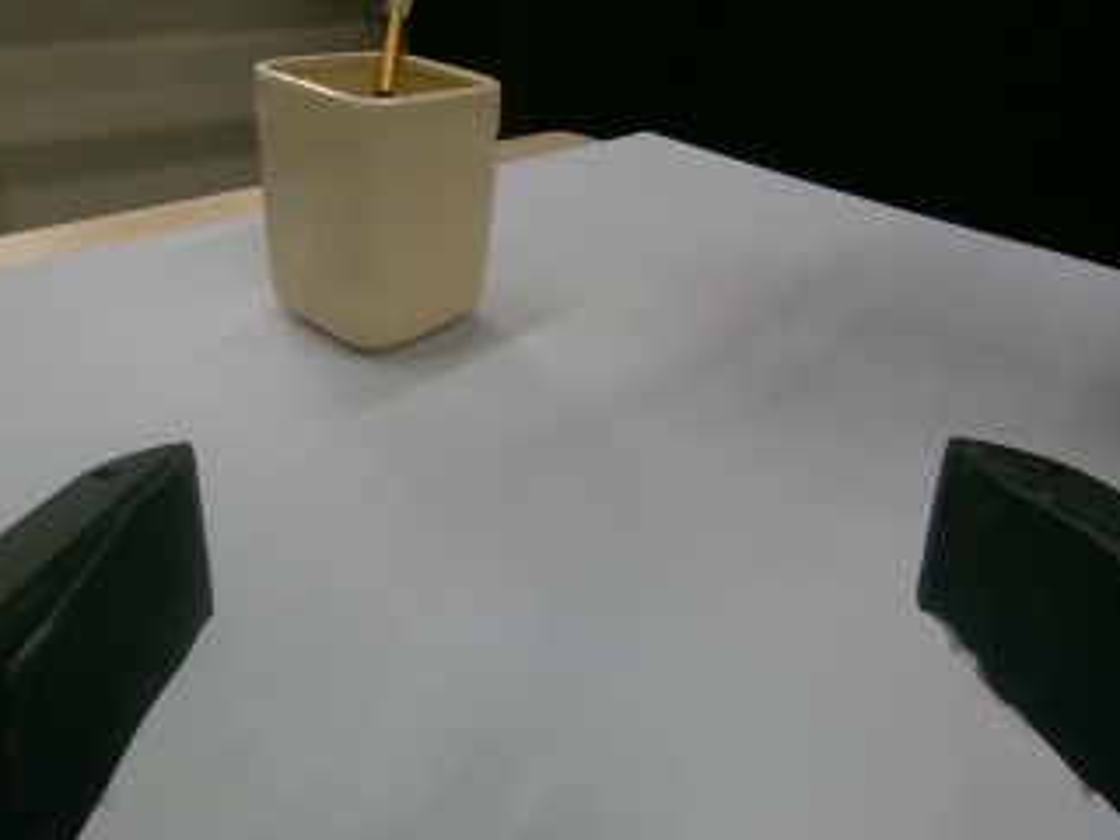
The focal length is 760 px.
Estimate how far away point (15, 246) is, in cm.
45.9
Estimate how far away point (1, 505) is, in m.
0.243
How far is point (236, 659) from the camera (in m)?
0.202
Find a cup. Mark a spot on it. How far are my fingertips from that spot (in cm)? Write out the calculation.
Where the fingertips would meet: pixel (557, 464), depth ≈ 11.2 cm
Cup: pixel (376, 166), depth ≈ 28.5 cm
Forward = object depth - fingertip depth = 28.5 - 11.2 = 17.3 cm
Right of the fingertips ≈ -5.1 cm
Down from the fingertips ≈ -10.2 cm
Straight-line distance = √(forward² + right² + down²) = √(17.3² + (-5.1)² + (-10.2)²) = 20.7 cm
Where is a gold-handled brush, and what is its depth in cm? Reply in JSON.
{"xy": [390, 40], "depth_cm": 34.2}
